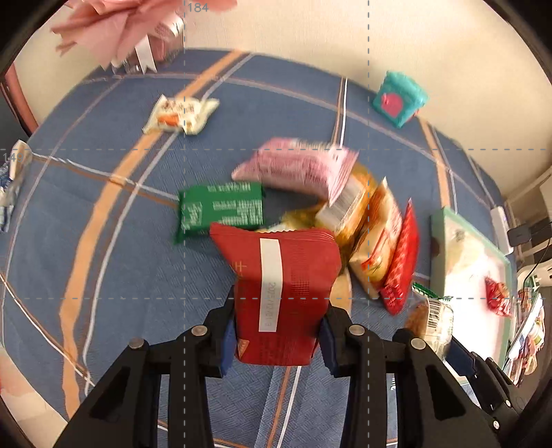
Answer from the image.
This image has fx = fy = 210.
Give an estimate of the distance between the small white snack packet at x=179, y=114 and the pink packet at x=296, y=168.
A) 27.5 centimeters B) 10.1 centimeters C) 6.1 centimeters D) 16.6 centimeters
D
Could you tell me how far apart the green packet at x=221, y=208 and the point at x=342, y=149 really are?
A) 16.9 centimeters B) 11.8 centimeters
B
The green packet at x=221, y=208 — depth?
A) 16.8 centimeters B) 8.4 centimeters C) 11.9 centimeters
A
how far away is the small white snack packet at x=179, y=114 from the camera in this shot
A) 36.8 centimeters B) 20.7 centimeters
B
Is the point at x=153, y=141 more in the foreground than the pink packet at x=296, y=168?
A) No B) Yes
A
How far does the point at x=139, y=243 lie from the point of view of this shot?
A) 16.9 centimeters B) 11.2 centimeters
A
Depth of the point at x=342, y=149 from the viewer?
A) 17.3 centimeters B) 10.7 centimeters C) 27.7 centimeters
A
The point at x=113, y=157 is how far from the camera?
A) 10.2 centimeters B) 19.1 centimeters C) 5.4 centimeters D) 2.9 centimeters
B
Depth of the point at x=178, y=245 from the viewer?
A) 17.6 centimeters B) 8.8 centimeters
A
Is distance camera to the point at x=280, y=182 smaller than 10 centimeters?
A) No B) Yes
A
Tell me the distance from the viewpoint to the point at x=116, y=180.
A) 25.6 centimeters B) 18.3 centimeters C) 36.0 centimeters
B
